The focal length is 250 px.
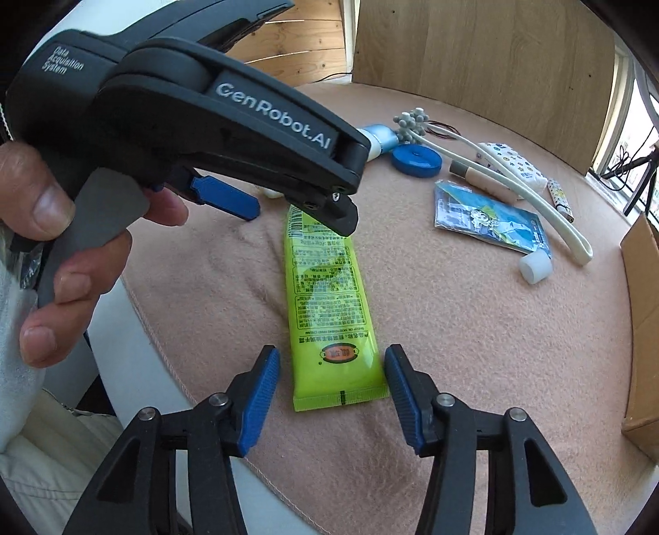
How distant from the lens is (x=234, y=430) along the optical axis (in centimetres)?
6.6

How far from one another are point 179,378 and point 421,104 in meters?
0.530

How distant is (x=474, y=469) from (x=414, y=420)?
0.093 feet

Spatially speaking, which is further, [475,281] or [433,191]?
[433,191]

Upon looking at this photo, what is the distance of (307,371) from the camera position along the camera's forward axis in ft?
0.386

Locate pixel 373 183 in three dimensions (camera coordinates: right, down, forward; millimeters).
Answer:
(39, -93, 215)

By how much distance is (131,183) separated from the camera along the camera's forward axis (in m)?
0.073

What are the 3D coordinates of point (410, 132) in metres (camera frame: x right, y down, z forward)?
(0.083, -0.158, 0.219)

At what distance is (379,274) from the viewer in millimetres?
160

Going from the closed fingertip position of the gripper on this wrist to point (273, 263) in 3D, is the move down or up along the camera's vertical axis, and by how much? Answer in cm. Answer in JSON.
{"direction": "up", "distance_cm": 5.2}

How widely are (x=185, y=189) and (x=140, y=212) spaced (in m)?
0.073

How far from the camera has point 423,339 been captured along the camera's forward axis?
134 mm

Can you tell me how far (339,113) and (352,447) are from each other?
1.346 ft

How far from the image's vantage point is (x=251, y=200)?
190 mm

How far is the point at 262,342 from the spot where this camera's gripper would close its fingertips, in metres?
0.042

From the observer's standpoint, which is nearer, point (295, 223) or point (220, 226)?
point (295, 223)

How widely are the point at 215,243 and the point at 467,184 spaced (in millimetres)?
238

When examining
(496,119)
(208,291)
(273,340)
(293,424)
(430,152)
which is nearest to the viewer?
(293,424)

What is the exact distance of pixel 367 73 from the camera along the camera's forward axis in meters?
0.442

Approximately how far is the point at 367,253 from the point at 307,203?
6.8 cm

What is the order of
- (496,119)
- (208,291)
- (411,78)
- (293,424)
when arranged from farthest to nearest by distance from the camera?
1. (411,78)
2. (496,119)
3. (208,291)
4. (293,424)

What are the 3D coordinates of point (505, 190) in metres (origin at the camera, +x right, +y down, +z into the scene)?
(0.166, -0.090, 0.187)

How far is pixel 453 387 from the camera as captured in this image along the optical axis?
0.118 metres

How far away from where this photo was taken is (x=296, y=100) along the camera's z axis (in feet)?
0.209

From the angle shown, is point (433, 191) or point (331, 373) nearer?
point (331, 373)

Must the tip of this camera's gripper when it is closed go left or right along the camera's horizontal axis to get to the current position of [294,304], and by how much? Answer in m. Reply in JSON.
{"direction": "left", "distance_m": 0.021}

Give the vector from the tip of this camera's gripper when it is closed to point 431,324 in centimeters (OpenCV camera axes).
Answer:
(5.8, -1.4, 0.9)
